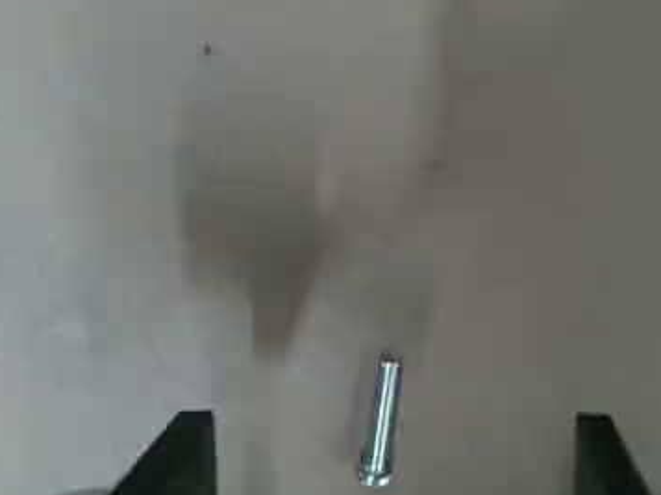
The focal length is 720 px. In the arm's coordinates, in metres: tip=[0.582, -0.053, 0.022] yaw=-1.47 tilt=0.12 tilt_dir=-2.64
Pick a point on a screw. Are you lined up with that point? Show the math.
Screw: pixel (376, 421)
Going straight down, the gripper lands at: (400, 375)
Offset right in the picture ~ -0.006 m
Offset up in the picture ~ -0.013 m
Picture right, in the arm's axes = (cos(yaw), sin(yaw)) = (cos(-1.47), sin(-1.47)) = (0.101, -0.995)
Picture up, in the arm's axes = (-sin(yaw), cos(yaw)) = (0.995, 0.101)
Move = offset right * picture right + offset up * picture up = -0.006 * (0.101, -0.995) + (-0.013) * (0.995, 0.101) = (-0.014, 0.005) m
Target = tip + move = (0.582, -0.053) + (-0.014, 0.005) = (0.568, -0.048) m
Length of the move = sqrt((-0.014)**2 + 0.005**2) = 0.015 m
Lined up (within 0.02 m)? 0.015 < 0.02, so yes
